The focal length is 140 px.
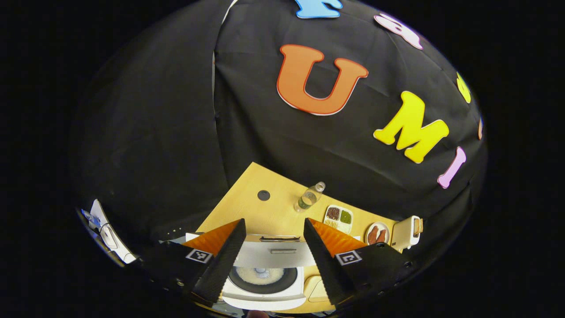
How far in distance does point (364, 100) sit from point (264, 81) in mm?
393

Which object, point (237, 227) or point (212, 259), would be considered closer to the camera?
point (212, 259)

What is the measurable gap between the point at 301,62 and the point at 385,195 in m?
0.862

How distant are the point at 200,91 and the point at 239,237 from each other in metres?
0.595

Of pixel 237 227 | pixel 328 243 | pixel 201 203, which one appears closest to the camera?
pixel 328 243

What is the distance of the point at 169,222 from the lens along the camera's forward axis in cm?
70.5

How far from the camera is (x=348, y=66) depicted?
346 mm

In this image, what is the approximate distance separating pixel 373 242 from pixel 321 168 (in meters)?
0.496

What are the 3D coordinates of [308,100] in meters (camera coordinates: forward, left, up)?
(0.487, -0.106, 0.258)

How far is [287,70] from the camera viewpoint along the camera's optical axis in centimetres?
42.5

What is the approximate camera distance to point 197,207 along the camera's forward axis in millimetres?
892

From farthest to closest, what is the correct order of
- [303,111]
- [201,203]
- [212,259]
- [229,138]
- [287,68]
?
[201,203], [229,138], [303,111], [287,68], [212,259]

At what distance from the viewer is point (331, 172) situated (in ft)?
2.183

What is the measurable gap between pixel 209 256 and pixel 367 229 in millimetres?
691

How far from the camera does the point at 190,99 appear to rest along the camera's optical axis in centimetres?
43.1

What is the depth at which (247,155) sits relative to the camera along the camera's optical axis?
757mm

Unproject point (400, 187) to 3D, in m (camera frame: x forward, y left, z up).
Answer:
(0.566, -0.666, -0.173)

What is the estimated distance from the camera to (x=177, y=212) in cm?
74.1

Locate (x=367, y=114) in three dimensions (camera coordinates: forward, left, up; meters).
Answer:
(0.442, -0.331, 0.198)

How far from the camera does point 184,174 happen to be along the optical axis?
0.641 m

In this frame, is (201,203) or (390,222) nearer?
(390,222)

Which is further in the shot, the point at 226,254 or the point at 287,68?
the point at 287,68

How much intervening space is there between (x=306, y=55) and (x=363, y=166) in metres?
0.587
